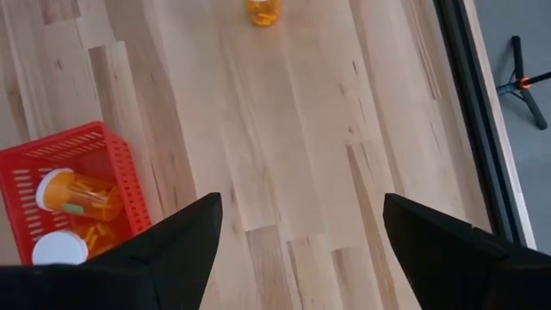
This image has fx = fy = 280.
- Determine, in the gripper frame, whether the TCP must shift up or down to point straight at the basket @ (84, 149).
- down
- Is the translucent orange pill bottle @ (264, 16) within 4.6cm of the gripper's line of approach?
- no
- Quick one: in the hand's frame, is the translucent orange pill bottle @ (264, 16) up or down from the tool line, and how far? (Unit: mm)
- up 91mm
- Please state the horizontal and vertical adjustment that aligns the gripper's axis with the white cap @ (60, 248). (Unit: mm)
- left 211mm, then down 112mm
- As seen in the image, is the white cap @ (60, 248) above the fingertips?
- no
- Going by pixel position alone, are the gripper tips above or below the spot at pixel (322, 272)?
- above
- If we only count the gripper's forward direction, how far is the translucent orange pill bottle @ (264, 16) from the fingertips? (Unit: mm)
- 245mm
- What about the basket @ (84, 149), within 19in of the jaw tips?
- yes
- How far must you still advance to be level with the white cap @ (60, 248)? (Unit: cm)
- 11.0cm
